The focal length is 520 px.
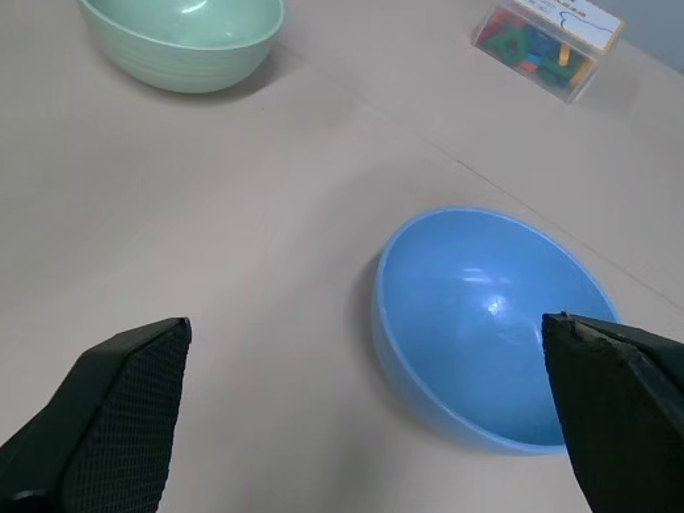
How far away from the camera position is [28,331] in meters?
0.23

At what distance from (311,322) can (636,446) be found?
213 millimetres

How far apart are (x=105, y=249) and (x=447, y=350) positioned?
189 mm

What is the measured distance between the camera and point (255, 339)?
26.0 cm

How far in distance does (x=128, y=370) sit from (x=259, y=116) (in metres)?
0.32

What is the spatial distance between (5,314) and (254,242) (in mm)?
129

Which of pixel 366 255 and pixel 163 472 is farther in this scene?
pixel 366 255

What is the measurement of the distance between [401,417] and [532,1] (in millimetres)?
441

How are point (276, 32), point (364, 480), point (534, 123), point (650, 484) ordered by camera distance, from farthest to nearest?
1. point (534, 123)
2. point (276, 32)
3. point (364, 480)
4. point (650, 484)

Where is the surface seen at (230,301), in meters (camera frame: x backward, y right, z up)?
(-0.270, -0.059, -0.024)

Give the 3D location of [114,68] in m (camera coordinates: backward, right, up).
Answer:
(-0.349, -0.155, 0.128)

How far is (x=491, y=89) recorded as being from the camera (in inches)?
19.86

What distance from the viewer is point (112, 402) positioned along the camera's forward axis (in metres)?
0.07

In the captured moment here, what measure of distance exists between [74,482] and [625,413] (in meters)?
0.07

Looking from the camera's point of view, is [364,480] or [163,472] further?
[364,480]

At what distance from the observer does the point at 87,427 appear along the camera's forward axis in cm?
6.1

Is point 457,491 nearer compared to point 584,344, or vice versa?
point 584,344

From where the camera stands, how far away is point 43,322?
235 millimetres

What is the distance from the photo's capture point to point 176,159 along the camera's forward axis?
0.32m

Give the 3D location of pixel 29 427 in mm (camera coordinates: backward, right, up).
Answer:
(-65, -41, -22)

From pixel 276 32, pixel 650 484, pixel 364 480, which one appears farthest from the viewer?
pixel 276 32

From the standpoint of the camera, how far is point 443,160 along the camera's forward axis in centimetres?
40.7

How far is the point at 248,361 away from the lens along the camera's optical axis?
251mm
